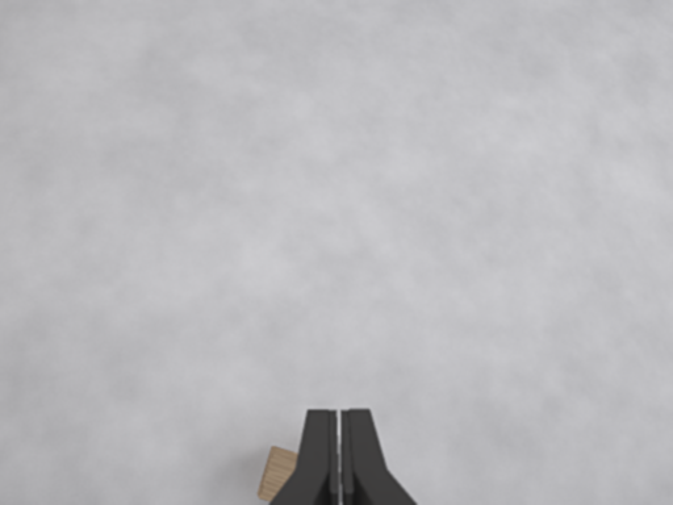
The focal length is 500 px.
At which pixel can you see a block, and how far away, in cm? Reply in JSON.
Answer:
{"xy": [276, 472], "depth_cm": 30.5}

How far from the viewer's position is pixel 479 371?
384 mm

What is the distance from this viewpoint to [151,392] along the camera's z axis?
33.5 centimetres

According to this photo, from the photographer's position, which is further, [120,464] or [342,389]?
[342,389]

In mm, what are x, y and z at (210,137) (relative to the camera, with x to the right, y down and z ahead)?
(-102, -93, 409)

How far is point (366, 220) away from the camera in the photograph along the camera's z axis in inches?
16.15

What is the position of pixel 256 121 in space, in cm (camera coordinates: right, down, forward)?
(-6.7, -11.0, 42.2)

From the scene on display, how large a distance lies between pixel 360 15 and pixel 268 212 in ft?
0.755

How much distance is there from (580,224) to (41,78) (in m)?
0.468

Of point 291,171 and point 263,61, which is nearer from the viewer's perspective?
point 291,171

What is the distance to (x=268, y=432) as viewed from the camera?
0.340 m

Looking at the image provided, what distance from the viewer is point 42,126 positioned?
384mm

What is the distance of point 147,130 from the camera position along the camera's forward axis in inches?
15.73

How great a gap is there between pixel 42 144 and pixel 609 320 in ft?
1.551

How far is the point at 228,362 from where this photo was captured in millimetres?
351

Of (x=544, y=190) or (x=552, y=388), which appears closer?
(x=552, y=388)

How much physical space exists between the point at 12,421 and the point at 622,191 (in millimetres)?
523

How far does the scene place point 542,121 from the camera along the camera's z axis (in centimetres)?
48.4
